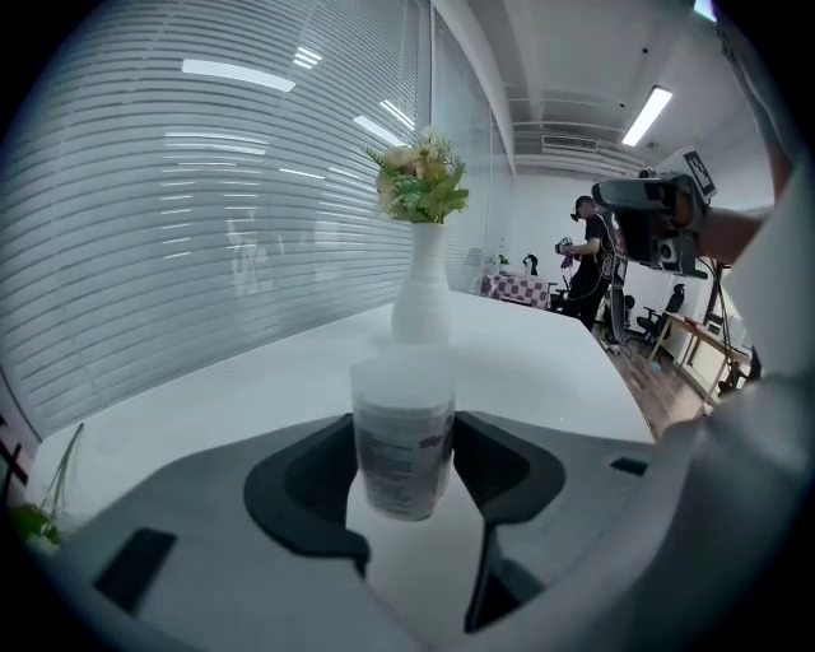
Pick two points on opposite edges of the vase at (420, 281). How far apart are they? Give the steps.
Physical size ~ 17.2 cm
Edge pixels: (420, 223), (420, 343)
Size in the image = 343 - 223 = 120 px
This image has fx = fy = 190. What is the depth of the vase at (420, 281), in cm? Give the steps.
Distance from the camera = focal length * physical size / size in the image = 190 * 17.2 / 120 = 27.2 cm
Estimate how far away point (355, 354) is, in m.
0.310
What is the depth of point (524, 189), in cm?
276.9
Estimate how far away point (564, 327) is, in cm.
49.0
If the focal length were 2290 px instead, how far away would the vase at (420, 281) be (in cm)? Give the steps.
Distance from the camera = focal length * physical size / size in the image = 2290 * 17.2 / 120 = 328.2 cm
